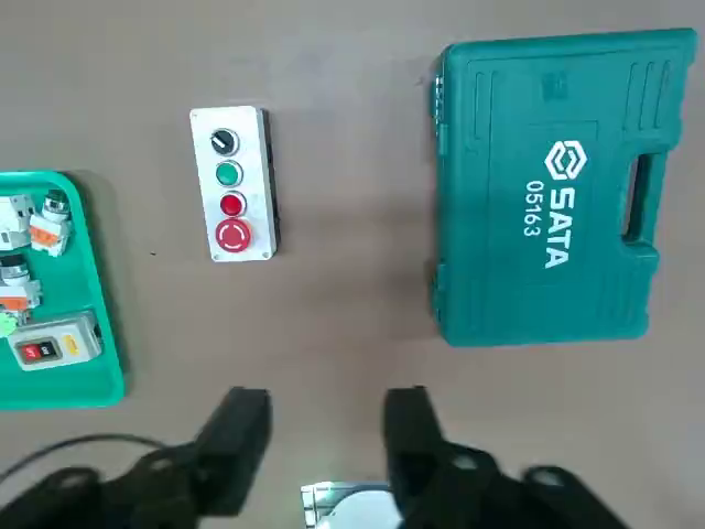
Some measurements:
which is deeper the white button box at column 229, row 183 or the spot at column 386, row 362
spot at column 386, row 362

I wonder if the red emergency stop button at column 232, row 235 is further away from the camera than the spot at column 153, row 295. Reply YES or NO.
NO

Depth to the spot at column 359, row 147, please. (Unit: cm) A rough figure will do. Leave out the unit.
52

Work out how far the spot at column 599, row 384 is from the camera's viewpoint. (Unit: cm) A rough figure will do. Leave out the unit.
63

